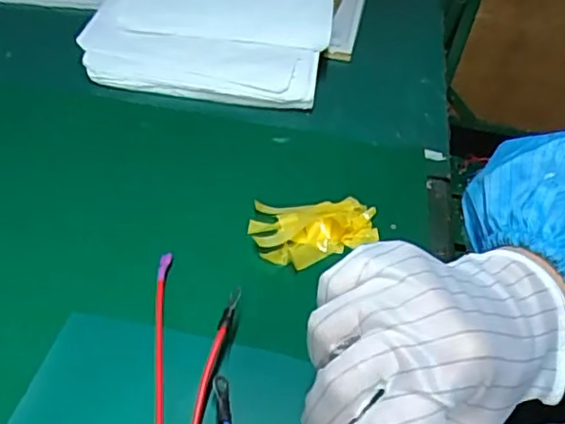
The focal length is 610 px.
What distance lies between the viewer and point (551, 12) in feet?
2.828

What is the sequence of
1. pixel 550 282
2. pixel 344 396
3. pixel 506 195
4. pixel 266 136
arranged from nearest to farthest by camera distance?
1. pixel 344 396
2. pixel 550 282
3. pixel 506 195
4. pixel 266 136

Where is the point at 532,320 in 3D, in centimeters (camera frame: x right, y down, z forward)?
(11.5, 5.0, 27.9)

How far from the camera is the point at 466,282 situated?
0.276 m

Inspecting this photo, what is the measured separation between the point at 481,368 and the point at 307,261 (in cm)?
20.6

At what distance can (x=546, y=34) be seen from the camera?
89.2 cm

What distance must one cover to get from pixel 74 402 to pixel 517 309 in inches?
9.25

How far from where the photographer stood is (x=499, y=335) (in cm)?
24.9

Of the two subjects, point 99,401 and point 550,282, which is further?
point 99,401

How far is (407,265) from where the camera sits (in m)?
0.262

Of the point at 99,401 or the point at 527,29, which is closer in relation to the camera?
the point at 99,401

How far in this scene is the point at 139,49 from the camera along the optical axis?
586mm

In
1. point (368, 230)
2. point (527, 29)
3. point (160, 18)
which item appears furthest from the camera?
point (527, 29)

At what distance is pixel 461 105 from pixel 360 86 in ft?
1.532

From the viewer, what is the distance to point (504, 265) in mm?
301

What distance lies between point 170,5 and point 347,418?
481mm

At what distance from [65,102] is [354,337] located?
0.418 meters

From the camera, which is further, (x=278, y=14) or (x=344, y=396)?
(x=278, y=14)

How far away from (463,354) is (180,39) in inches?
17.81

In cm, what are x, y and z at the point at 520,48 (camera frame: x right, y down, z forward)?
(36.3, -24.8, 91.9)

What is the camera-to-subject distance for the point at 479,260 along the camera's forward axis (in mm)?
305

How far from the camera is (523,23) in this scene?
0.884 metres

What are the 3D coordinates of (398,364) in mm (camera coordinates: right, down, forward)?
(45, 60, 237)
